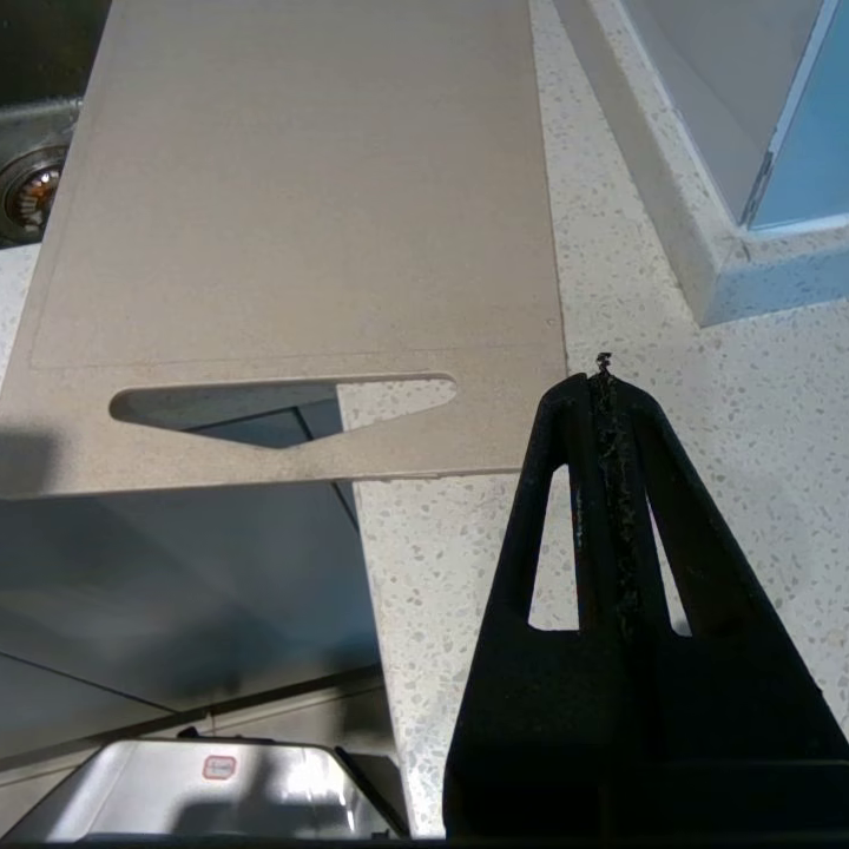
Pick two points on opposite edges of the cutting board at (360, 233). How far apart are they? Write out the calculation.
True size ≈ 25.5 cm
Edge pixels: (41, 250), (551, 223)
Size in pixels = √((551 − 41)² + (250 − 223)²) = 511 px
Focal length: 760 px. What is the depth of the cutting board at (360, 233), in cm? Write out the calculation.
Depth = focal length × true size ÷ size in pixels = 760 × 25.5 ÷ 511 = 37.9 cm
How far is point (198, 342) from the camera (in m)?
0.35
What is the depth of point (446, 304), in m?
0.36
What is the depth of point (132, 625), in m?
0.67
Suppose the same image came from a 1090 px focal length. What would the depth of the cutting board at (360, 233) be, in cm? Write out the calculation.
Depth = focal length × true size ÷ size in pixels = 1090 × 25.5 ÷ 511 = 54.4 cm
